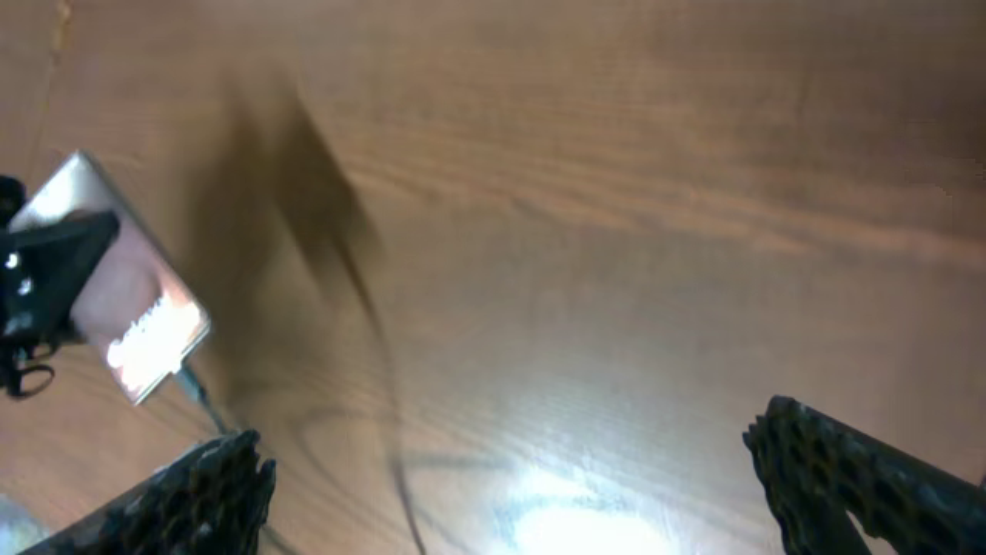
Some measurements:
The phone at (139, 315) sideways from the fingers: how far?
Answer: 22.1cm left
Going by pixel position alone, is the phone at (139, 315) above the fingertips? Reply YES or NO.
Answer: YES
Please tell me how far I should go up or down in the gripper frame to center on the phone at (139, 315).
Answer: 8.1cm down
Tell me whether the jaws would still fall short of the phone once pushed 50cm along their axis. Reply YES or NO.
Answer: NO
